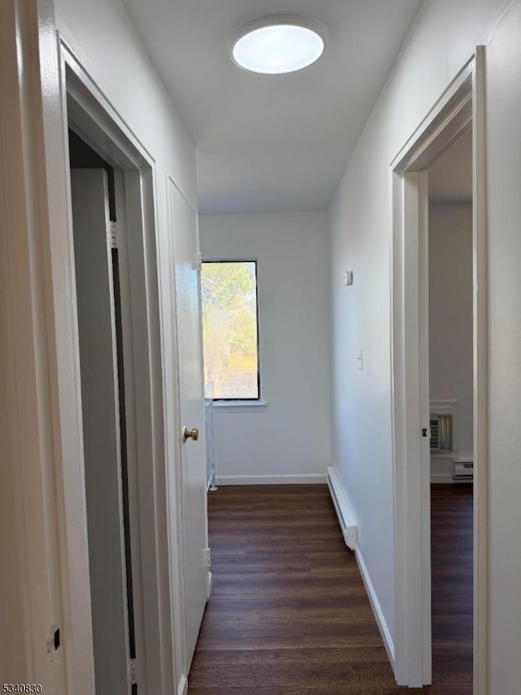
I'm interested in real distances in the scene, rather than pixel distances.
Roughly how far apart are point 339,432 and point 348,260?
1413mm

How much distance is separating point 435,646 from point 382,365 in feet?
4.18

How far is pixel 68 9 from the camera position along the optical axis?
0.93 m

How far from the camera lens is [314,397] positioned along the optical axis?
4.17 metres

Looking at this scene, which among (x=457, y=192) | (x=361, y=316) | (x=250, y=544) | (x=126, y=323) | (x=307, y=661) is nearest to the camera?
(x=126, y=323)

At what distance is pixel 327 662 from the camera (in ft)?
6.46

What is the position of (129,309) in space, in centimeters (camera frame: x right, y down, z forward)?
(-44, -13, 155)

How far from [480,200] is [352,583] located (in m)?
2.25

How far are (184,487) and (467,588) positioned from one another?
1692 mm

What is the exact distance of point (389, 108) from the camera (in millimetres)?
1758

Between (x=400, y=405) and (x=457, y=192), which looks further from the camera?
(x=457, y=192)

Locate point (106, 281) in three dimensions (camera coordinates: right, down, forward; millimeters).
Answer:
(-495, -210, 1477)

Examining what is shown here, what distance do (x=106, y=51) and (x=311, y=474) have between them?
12.1ft

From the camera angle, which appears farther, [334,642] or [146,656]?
[334,642]

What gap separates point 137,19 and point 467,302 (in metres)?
3.56

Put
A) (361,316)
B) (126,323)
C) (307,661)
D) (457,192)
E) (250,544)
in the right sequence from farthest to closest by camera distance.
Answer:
(457,192) → (250,544) → (361,316) → (307,661) → (126,323)

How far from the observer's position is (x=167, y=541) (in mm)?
1652

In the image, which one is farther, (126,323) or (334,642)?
(334,642)

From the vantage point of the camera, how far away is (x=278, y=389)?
417cm

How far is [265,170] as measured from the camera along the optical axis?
9.37ft

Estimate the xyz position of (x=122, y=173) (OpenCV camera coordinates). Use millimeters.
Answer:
(-456, -574, 1520)

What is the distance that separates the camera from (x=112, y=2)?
1200 millimetres

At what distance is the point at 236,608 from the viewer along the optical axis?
2.38 m
